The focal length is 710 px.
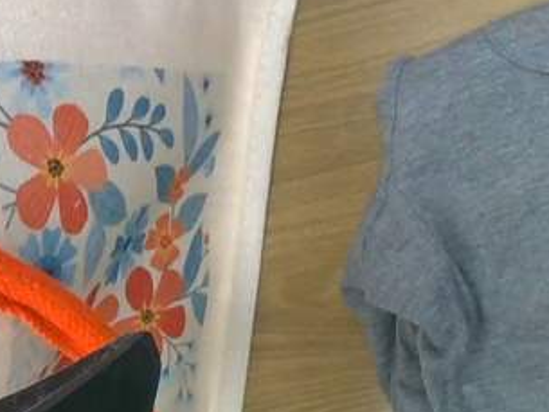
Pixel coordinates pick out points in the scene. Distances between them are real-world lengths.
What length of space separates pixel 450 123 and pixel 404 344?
0.097 meters

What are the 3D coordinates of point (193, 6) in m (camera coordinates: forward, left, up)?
(0.289, 0.030, 0.078)

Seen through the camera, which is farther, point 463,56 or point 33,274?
point 463,56

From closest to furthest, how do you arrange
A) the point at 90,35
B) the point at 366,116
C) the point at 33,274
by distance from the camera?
the point at 33,274
the point at 90,35
the point at 366,116

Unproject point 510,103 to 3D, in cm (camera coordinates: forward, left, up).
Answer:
(26.8, -9.1, 4.0)

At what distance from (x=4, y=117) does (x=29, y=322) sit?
0.057 m

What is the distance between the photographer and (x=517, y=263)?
27.1cm

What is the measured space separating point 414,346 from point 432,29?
0.453ft

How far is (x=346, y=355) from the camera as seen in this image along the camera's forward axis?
335 millimetres

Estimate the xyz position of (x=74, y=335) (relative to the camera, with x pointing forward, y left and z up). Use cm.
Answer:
(21.5, 5.8, -3.8)

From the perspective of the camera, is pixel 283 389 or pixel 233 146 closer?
pixel 233 146

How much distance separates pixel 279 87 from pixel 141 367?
21.2 cm

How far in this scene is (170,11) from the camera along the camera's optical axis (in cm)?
27.5

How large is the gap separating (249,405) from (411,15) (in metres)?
0.206

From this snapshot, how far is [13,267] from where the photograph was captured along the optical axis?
0.640ft

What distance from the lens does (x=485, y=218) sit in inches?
10.89

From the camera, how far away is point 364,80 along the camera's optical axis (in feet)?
1.063

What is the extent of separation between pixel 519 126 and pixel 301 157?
0.362 ft

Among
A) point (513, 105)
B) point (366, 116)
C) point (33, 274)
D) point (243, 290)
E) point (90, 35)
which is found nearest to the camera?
point (33, 274)

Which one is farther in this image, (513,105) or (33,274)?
(513,105)

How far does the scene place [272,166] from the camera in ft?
1.141

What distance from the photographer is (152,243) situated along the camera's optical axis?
0.969 feet

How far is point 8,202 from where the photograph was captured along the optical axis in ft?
0.681
